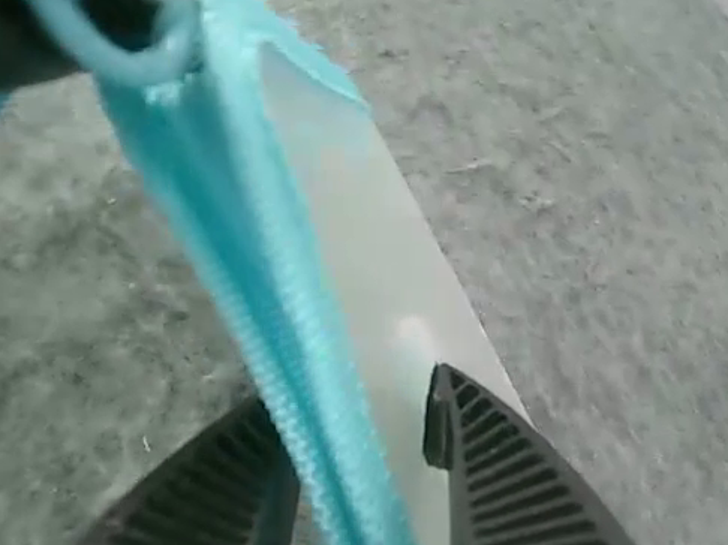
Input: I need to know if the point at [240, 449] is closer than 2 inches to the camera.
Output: No
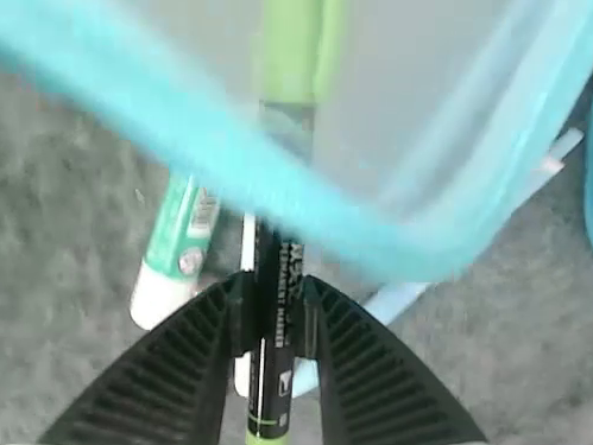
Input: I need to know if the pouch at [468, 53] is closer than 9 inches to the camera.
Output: Yes
